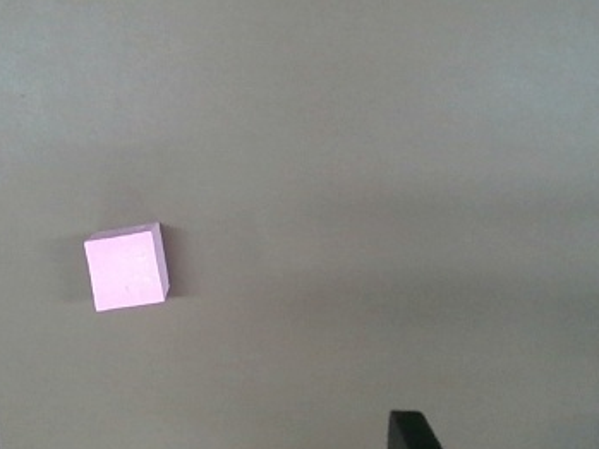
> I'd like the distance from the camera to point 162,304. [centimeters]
62.5cm
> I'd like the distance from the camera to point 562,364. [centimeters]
68.0cm
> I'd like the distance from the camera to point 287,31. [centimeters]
60.4cm
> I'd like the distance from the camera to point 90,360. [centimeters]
62.5cm
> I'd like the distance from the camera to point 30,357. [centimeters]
61.7cm
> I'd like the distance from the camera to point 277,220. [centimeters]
62.7cm
